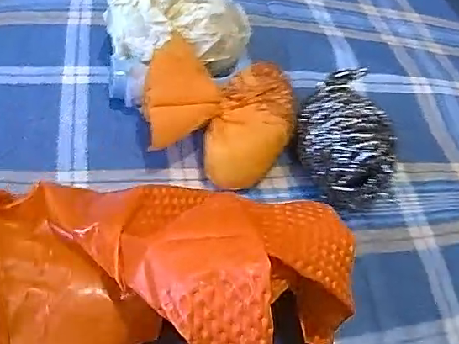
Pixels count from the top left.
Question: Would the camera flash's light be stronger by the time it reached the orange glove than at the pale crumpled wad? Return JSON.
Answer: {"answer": "yes"}

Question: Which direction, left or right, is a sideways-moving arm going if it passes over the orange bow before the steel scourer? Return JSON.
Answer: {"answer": "right"}

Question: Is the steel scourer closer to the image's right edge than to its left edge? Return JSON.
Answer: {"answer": "yes"}

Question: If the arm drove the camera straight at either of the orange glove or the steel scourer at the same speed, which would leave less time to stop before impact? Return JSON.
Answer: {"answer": "the orange glove"}

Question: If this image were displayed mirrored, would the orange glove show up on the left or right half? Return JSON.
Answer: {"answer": "right"}

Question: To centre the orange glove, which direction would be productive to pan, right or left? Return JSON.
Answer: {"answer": "left"}

